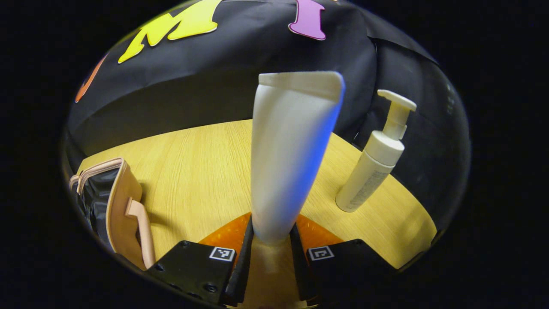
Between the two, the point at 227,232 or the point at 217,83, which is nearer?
the point at 227,232

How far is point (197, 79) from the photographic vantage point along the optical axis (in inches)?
9.67

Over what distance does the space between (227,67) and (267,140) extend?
1.085 feet

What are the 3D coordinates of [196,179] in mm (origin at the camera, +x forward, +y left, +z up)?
(181, 118, -40)

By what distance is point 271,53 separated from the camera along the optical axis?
0.877 ft

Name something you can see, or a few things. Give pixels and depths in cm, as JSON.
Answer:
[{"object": "light wood-grain counter", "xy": [201, 172], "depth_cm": 19.6}]

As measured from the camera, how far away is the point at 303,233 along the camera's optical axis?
93 millimetres

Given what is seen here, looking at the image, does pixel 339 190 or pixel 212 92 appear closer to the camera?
pixel 339 190

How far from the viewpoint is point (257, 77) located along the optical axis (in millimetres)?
303

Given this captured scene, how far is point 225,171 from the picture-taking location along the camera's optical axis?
0.666 feet

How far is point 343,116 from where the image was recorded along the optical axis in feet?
1.533

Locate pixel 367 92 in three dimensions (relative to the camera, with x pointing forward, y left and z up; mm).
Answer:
(434, -413, 317)

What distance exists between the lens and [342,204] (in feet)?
0.510

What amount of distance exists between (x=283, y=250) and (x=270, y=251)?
13 mm

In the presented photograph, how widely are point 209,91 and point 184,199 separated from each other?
28.9cm

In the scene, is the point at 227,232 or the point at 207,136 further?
the point at 207,136

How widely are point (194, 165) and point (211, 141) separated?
0.295 feet

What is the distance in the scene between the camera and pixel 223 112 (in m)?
0.337
